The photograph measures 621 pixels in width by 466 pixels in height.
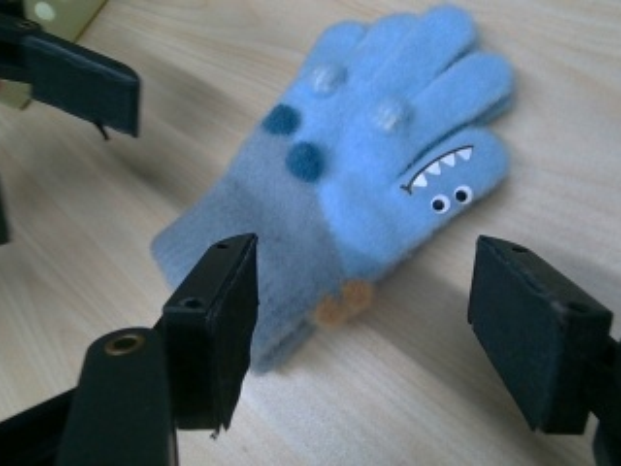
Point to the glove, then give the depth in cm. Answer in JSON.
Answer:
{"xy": [369, 166], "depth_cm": 13.5}

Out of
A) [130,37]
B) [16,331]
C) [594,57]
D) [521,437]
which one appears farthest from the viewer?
[130,37]

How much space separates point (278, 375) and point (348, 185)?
0.068 metres

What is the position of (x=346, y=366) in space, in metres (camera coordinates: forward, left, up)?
(0.135, -0.012, -0.043)

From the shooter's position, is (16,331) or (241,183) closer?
(241,183)

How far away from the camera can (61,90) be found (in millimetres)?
153

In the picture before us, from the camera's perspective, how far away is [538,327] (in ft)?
0.231

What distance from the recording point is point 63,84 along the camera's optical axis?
0.495 feet

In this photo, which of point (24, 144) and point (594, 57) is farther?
point (24, 144)

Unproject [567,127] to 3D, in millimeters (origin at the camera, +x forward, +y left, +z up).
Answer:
(129, -81, 33)

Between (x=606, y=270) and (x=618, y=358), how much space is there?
0.209ft

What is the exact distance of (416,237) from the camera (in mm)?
129

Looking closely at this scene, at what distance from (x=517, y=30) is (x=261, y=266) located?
0.401 ft

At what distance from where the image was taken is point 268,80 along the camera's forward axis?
188 millimetres

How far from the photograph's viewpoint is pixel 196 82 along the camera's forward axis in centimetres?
20.7

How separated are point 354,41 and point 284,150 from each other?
54 mm

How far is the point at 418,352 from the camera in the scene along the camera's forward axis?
0.127m

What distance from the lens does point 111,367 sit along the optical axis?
60mm
